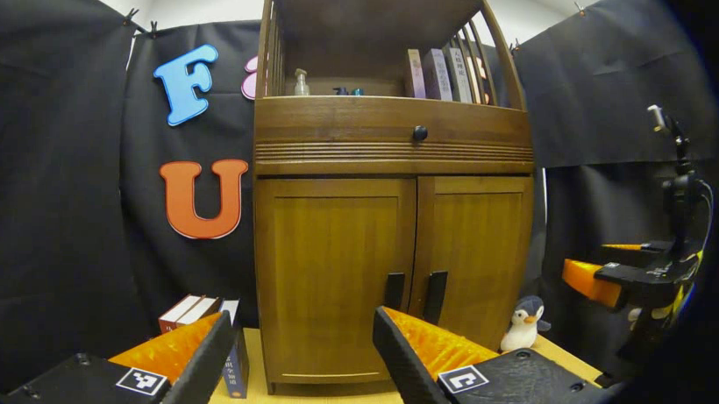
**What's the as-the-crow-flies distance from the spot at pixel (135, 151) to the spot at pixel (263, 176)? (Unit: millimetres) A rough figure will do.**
approx. 674 mm

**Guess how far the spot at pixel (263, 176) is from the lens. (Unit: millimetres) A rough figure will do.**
approx. 415 mm

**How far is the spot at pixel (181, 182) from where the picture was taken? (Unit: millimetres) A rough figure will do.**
approx. 775 mm

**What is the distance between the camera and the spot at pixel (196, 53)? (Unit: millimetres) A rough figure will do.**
approx. 742 mm

